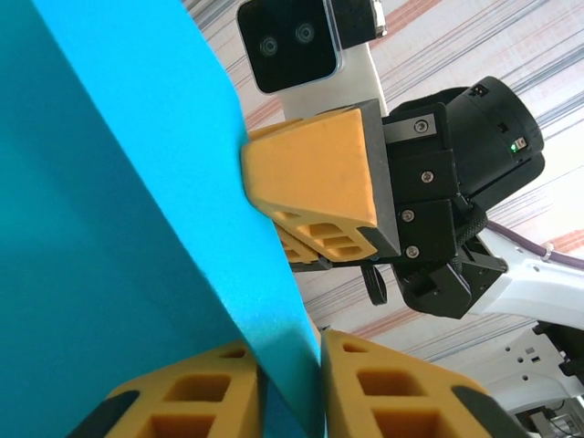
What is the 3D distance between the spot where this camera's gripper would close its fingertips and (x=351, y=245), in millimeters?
37

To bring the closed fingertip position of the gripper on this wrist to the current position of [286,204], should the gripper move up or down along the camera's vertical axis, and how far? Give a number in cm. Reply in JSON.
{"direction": "up", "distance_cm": 3.7}

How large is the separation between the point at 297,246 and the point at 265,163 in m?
0.04

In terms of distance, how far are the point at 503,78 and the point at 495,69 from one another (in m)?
0.02

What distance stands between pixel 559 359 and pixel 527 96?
1.446 ft

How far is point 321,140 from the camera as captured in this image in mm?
93

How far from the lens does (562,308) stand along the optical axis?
29.7cm

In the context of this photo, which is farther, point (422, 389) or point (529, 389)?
point (529, 389)

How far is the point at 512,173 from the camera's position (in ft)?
0.71

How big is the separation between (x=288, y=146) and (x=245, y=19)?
0.10 metres

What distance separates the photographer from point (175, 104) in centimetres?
7.0

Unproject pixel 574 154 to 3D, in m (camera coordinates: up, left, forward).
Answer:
(0.104, -0.479, 0.589)

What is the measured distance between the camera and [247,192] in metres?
0.09

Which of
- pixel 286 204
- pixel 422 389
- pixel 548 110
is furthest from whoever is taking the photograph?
pixel 548 110

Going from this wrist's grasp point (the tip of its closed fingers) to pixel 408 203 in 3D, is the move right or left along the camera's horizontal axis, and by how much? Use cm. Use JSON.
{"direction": "right", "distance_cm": 5.0}

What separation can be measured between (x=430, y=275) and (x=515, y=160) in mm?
86

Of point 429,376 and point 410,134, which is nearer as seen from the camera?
point 429,376

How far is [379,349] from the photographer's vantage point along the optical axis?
7.8 centimetres

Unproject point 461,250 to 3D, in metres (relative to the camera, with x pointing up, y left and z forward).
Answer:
(-0.025, -0.129, 0.264)

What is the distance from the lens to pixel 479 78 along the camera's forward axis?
2.025ft

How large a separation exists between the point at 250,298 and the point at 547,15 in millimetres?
732

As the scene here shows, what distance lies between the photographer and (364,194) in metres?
0.10

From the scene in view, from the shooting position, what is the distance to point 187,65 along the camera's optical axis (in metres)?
0.08

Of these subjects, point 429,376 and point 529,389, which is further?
point 529,389

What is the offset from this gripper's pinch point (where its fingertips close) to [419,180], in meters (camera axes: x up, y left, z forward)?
(0.049, -0.054, 0.054)

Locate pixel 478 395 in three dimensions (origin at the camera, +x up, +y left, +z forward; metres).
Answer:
(-0.031, -0.033, 0.060)

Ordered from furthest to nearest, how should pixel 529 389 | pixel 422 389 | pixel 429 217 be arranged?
pixel 529 389 → pixel 429 217 → pixel 422 389
